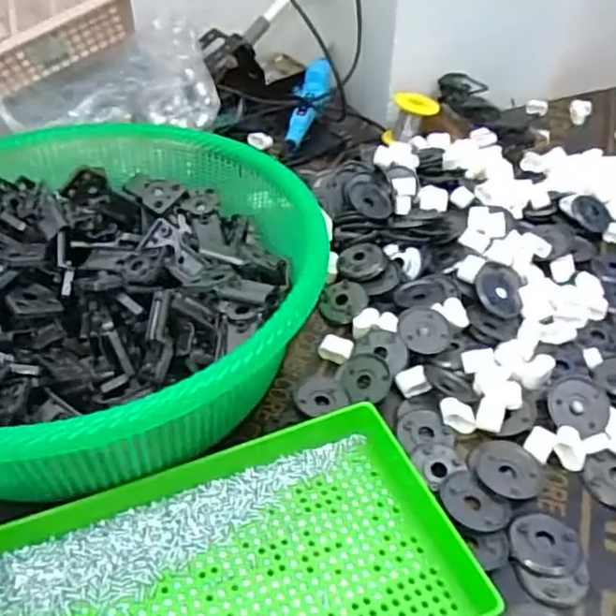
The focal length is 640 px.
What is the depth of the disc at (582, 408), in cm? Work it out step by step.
Edges: (547, 406), (610, 406)
True size ≈ 4.3 cm
Size in the image = 610 - 547 = 63 px
Depth = focal length * true size / size in the image = 640 * 4.3 / 63 = 43.7 cm
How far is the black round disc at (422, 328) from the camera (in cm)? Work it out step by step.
Edges: (397, 330), (452, 331)
True size ≈ 4.3 cm
Size in the image = sqrt((452 - 397)^2 + (331 - 330)^2) = 55 px
Depth = focal length * true size / size in the image = 640 * 4.3 / 55 = 50.0 cm
